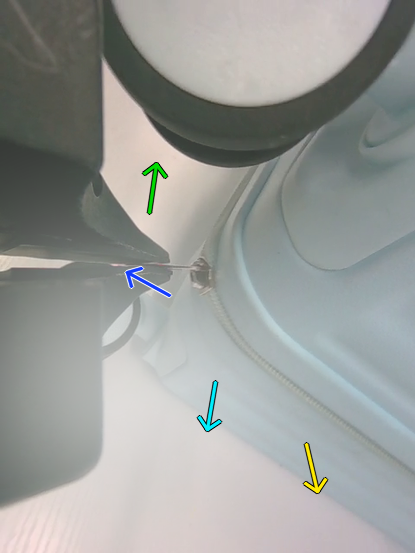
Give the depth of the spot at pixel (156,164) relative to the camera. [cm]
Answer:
I'd estimate 32.5 cm.
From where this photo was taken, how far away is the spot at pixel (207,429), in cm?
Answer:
Somewhere near 22.9 cm.
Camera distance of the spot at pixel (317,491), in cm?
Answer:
The spot at pixel (317,491) sits about 24.6 cm away.
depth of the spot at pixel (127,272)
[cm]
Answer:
9.8 cm, roughly.
